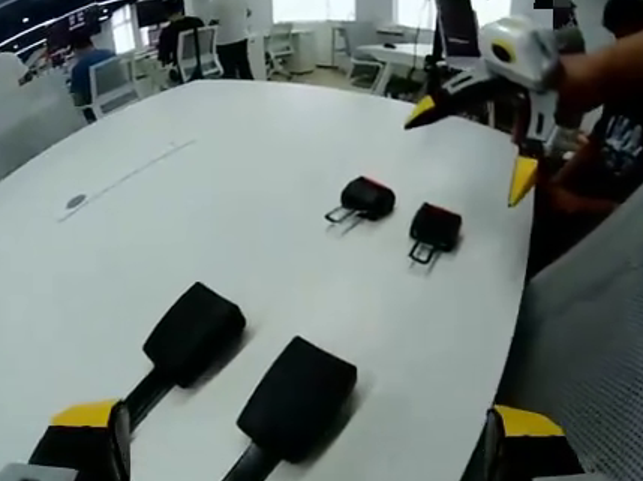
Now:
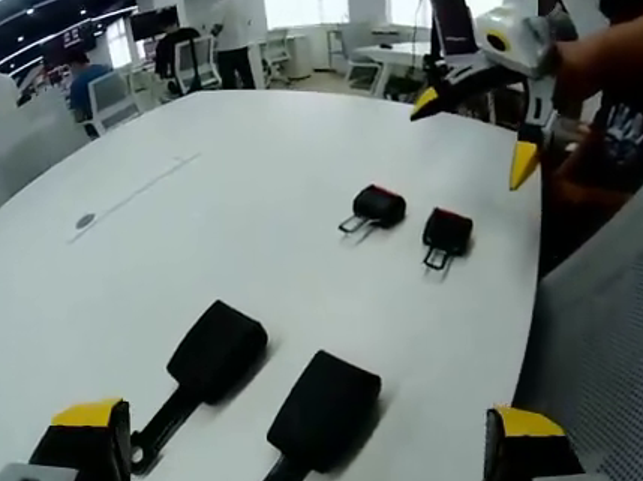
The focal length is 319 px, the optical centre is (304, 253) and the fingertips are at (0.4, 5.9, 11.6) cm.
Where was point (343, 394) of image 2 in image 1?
[318, 383]
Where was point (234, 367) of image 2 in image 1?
[209, 350]
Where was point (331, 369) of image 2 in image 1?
[307, 356]
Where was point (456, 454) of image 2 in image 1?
[433, 452]
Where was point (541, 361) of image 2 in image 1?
[525, 360]
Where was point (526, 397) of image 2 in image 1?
[510, 395]
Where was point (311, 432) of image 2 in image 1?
[282, 420]
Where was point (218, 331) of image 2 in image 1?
[195, 313]
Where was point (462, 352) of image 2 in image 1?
[443, 348]
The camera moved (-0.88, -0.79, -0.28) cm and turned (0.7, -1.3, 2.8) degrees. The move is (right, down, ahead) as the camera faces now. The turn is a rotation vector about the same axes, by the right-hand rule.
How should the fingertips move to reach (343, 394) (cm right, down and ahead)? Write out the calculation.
Match in image 1: (318, 383)
Lens distortion: too large to triangulate
Depth ≈ 18.6 cm
Right of the camera ≈ 2.5 cm
Down from the camera ≈ 8.9 cm
Offset = (right, down, depth) − fingertips = (2.5, 8.9, 18.6) − (0.4, 5.9, 11.6) = (2.1, 3.0, 7.0) cm
Between the fingers? no
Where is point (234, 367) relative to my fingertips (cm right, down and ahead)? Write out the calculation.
Match in image 1: (209, 350)
Lens distortion: too large to triangulate
Depth ≈ 22.2 cm
Right of the camera ≈ -5.2 cm
Down from the camera ≈ 8.5 cm
Offset = (right, down, depth) − fingertips = (-5.2, 8.5, 22.2) − (0.4, 5.9, 11.6) = (-5.6, 2.6, 10.6) cm
Between the fingers? no
